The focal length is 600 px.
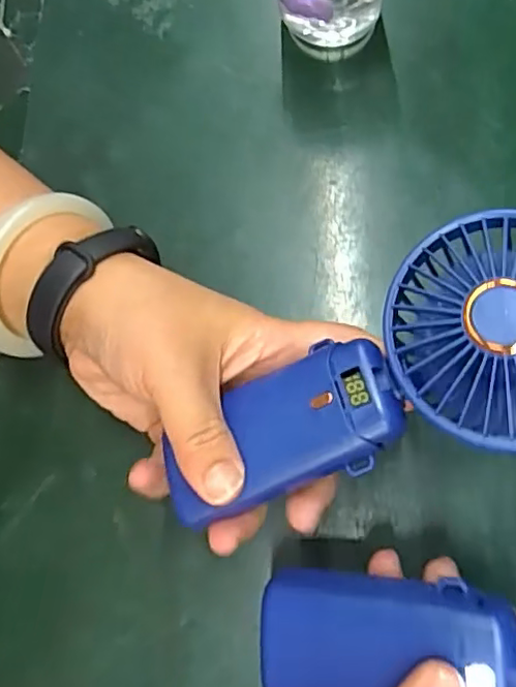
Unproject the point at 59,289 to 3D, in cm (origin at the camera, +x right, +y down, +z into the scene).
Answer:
(-8.0, -2.5, 26.6)

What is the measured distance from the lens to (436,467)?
0.304 m

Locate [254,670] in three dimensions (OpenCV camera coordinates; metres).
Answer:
(0.003, 0.135, 0.299)

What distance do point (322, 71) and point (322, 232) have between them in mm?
106

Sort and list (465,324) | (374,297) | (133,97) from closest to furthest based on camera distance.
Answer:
(465,324), (374,297), (133,97)

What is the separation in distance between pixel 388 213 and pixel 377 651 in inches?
7.81

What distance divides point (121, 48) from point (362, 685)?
0.348m

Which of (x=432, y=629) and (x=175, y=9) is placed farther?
(x=175, y=9)

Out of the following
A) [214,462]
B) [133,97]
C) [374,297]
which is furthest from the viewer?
[133,97]

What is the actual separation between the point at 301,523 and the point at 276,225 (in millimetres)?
152

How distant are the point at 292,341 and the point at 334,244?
0.281ft

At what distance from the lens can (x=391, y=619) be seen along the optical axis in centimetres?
23.8

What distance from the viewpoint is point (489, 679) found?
0.221 metres

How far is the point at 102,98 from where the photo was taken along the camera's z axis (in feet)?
1.171

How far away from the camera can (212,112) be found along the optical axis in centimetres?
34.2

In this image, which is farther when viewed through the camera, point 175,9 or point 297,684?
point 175,9

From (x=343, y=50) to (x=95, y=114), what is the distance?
15.4 centimetres

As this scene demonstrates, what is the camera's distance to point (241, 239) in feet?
1.074

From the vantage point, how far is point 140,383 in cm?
24.4

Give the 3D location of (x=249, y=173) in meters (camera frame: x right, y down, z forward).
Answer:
(-0.005, -0.098, 0.335)

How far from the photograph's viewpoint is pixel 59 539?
0.320 metres

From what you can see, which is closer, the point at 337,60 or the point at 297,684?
the point at 297,684

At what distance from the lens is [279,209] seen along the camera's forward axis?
1.080ft
